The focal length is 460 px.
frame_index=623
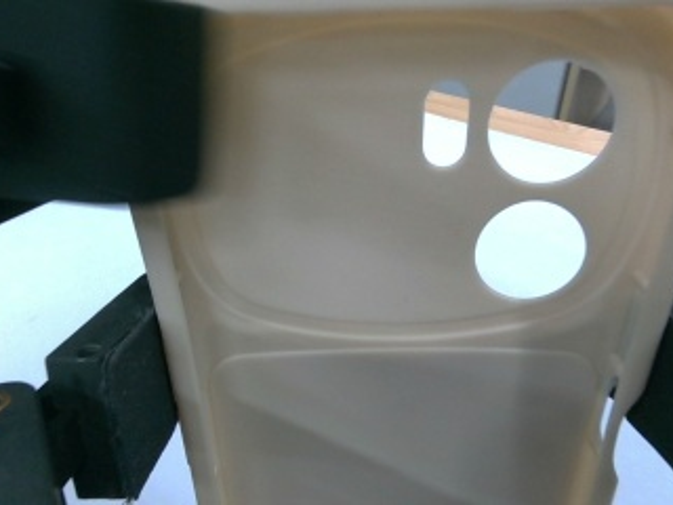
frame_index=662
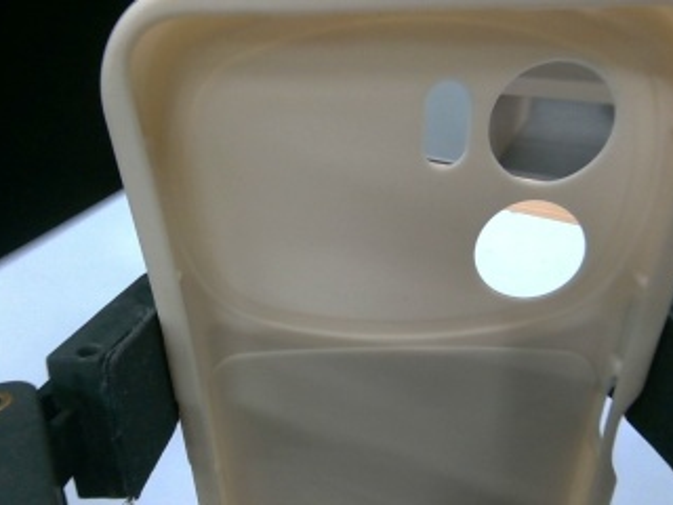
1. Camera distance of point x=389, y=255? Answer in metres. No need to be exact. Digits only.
0.07
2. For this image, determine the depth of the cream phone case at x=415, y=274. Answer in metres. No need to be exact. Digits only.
0.07
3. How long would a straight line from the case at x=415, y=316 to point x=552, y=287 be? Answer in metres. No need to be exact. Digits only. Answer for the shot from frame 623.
0.23
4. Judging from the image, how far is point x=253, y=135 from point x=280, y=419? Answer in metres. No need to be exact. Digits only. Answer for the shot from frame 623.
0.05
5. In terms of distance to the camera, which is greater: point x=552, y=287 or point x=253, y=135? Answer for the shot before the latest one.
point x=552, y=287
